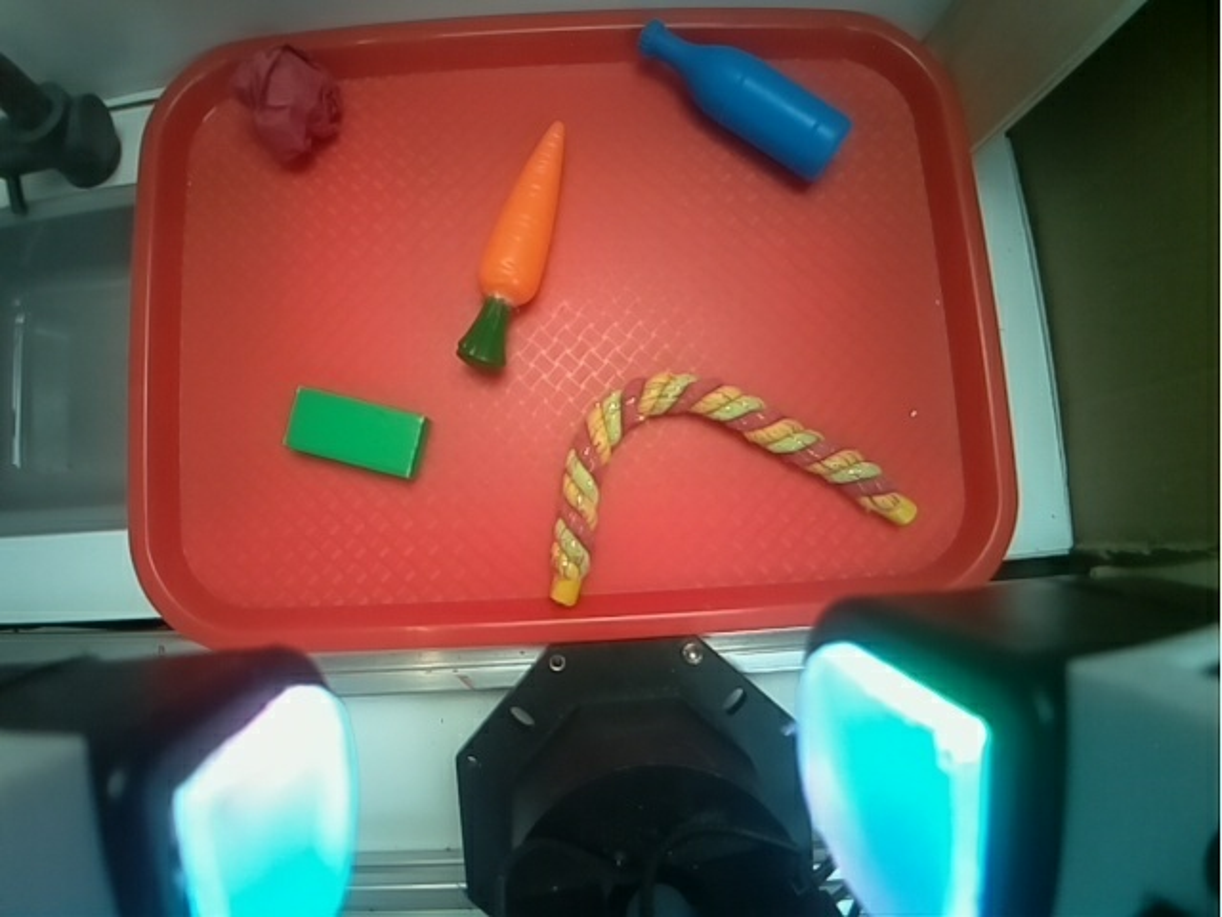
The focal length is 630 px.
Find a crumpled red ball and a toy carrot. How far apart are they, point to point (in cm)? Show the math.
Crumpled red ball: pixel (287, 102), depth ≈ 28.7 cm
Toy carrot: pixel (518, 237), depth ≈ 29.1 cm
Offset in the image plane ≈ 12.9 cm
Depth offset = 29.1 − 28.7 = 0.4 cm
Straight-line distance = √(offset in the image plane² + depth offset²) = √(12.9² + 0.4²) = 12.9 cm
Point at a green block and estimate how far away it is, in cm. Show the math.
Pixel: (356, 432)
Opposite edges: (291, 417), (423, 450)
Apparent size = √((423 − 291)² + (450 − 417)²) = 136 px
Real size ≈ 6.4 cm
Depth = focal length × real size ÷ apparent size = 630 × 6.4 ÷ 136 = 29.6 cm
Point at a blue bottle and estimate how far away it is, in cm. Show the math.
Pixel: (749, 102)
Opposite edges: (718, 124), (760, 60)
Apparent size = √((760 − 718)² + (124 − 60)²) = 77 px
Real size ≈ 3.4 cm
Depth = focal length × real size ÷ apparent size = 630 × 3.4 ÷ 77 = 27.8 cm
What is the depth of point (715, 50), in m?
0.289
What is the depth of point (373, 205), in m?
0.306
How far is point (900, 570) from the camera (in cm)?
29.3
